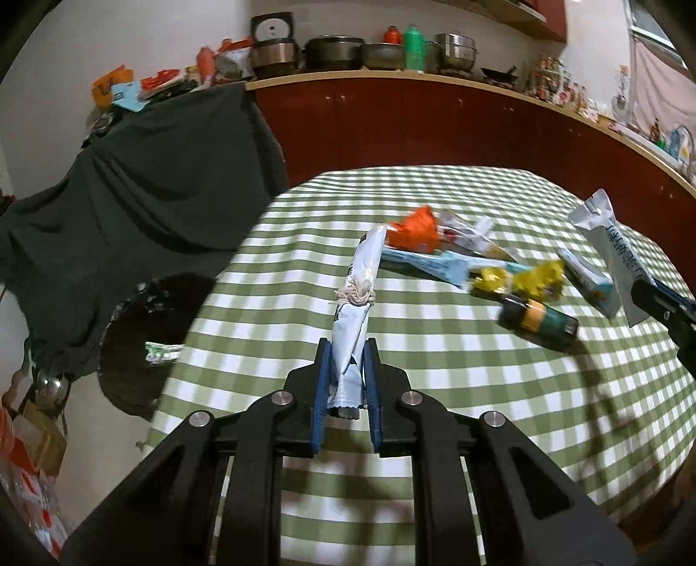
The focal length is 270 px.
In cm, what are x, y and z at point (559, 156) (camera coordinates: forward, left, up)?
(120.9, -138.4, 81.8)

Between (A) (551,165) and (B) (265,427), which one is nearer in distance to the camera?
(B) (265,427)

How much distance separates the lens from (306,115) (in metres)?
1.047

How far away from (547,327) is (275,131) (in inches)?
49.30

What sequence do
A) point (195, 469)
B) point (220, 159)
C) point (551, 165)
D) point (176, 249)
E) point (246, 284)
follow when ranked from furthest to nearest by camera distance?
point (551, 165), point (176, 249), point (220, 159), point (246, 284), point (195, 469)

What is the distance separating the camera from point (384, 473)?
120 millimetres

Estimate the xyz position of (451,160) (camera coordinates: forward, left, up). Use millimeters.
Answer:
(1350, -588, 697)

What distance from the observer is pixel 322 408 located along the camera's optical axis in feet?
0.262

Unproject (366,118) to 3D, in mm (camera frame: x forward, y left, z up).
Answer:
(1120, -87, 783)

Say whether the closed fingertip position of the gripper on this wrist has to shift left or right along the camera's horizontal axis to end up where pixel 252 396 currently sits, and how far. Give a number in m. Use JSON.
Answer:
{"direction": "left", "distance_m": 0.062}

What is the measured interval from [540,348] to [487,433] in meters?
0.157

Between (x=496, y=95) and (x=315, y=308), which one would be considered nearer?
(x=315, y=308)

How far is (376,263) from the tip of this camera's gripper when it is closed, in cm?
5.3

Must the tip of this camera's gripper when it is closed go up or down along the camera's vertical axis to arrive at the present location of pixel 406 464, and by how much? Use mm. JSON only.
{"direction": "down", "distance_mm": 68}

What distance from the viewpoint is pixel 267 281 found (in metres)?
0.229

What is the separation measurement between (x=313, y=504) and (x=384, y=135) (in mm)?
1397

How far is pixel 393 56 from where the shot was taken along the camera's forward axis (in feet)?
3.149

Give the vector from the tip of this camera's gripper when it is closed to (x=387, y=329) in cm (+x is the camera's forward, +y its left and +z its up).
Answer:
(6.2, -2.9, 0.0)

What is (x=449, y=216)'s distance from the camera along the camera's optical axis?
0.816 feet

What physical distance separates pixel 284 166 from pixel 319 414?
1.249m

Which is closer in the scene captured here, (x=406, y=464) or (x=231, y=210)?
(x=406, y=464)

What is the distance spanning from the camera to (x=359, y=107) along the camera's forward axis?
42.48 inches

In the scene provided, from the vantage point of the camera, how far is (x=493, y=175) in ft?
1.529

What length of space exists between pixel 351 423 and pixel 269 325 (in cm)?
9.4

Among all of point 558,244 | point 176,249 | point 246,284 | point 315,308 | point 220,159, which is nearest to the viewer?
point 315,308

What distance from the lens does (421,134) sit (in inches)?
48.15

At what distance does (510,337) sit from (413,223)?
12.9 centimetres
